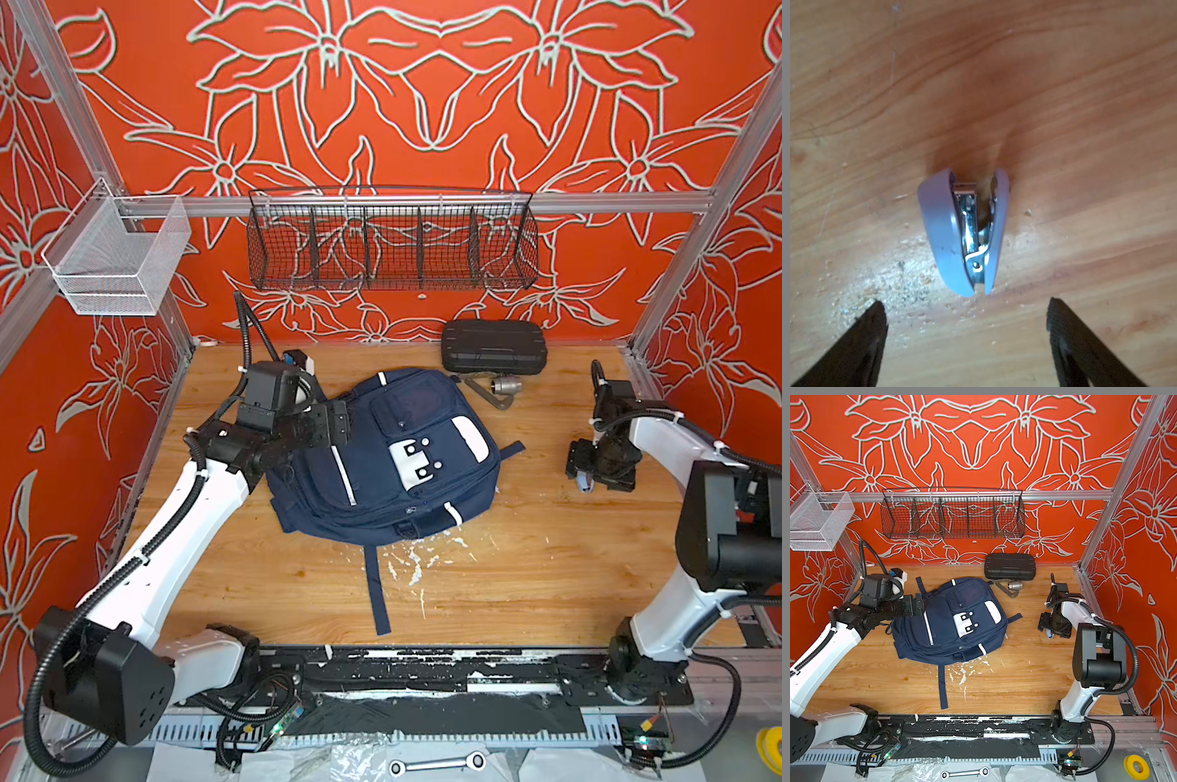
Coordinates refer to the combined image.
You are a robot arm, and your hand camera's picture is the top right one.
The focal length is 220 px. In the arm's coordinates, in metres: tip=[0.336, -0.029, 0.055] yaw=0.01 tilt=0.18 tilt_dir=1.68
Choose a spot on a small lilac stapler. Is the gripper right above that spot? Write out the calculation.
Small lilac stapler: pixel (964, 231)
Where the gripper would land: (966, 287)
Offset right in the picture ≈ -0.001 m
Offset up in the picture ≈ 0.030 m
Picture right, in the arm's axes = (cos(yaw), sin(yaw)) = (cos(0.01), sin(0.01)) = (1.000, 0.010)
Picture up, in the arm's axes = (-sin(yaw), cos(yaw)) = (-0.010, 1.000)
Move = offset right · picture right + offset up · picture up = -0.001 · (1.000, 0.010) + 0.030 · (-0.010, 1.000) = (-0.001, 0.030) m
Target = tip + move = (0.336, -0.029) + (-0.001, 0.030) = (0.335, 0.001) m
Distance to move = √((-0.001)² + 0.030²) = 0.030 m
Lined up (within 0.02 m)? 0.030 ≥ 0.02, so no
